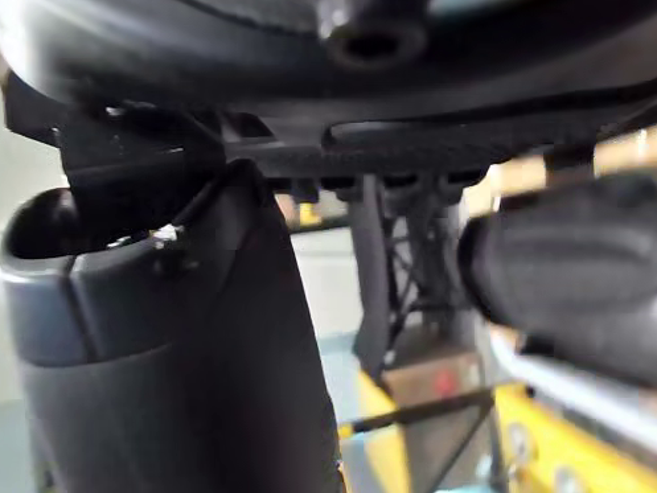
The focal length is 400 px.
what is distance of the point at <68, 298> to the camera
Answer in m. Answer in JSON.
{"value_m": 0.052}
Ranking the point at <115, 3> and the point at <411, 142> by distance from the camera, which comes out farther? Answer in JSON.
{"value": "point at <411, 142>"}
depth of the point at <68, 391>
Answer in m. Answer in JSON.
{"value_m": 0.057}
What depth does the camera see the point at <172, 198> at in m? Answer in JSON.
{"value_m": 0.066}
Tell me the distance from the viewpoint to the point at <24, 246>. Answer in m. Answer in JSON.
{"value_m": 0.062}
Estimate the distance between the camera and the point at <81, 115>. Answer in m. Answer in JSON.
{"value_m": 0.063}
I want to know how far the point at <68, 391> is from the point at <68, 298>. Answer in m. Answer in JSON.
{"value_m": 0.016}
